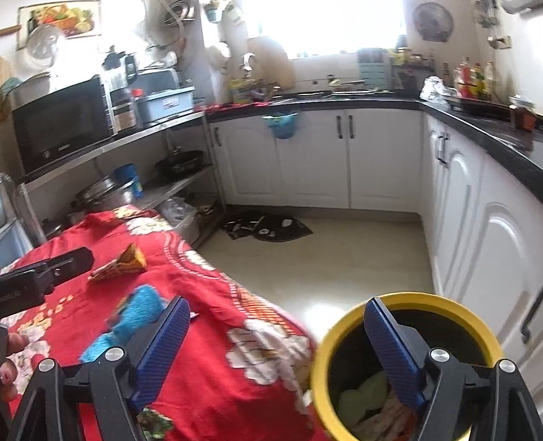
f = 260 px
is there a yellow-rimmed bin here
Yes.
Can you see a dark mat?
Yes.
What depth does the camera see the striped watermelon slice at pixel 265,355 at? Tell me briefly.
I don't see any striped watermelon slice in this image.
